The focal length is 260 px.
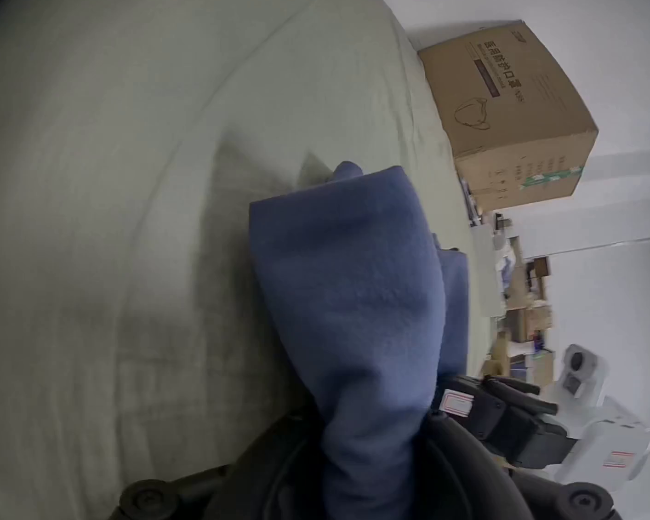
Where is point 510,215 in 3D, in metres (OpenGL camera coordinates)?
(2.005, 0.553, -2.371)

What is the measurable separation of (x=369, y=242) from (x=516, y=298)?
70.22 inches

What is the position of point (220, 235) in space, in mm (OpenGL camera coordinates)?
(-35, 9, -84)

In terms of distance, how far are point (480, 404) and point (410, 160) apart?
249mm

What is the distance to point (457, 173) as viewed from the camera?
27.42 inches

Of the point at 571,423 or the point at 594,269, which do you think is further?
the point at 594,269

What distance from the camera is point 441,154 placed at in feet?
1.58

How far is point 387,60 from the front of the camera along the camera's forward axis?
0.31 m

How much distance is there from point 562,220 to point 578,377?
3.06 meters

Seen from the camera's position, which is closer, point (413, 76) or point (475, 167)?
point (413, 76)

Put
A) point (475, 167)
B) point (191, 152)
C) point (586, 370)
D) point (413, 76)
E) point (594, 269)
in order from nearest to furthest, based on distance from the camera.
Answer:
point (191, 152) → point (586, 370) → point (413, 76) → point (475, 167) → point (594, 269)

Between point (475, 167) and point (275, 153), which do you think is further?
point (475, 167)

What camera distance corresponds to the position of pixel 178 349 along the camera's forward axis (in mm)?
66

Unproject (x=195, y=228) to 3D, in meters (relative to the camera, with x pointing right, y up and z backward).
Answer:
(-0.041, 0.011, -0.077)

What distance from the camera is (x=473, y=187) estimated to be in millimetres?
837

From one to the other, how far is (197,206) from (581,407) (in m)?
0.25

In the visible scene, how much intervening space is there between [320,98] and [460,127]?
0.76m

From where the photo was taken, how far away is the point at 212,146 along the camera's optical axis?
85 millimetres

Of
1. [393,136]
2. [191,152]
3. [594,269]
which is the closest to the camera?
[191,152]

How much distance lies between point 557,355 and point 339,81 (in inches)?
125.78

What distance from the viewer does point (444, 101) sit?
731mm

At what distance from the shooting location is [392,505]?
0.06m

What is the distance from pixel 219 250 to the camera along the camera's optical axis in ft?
0.27
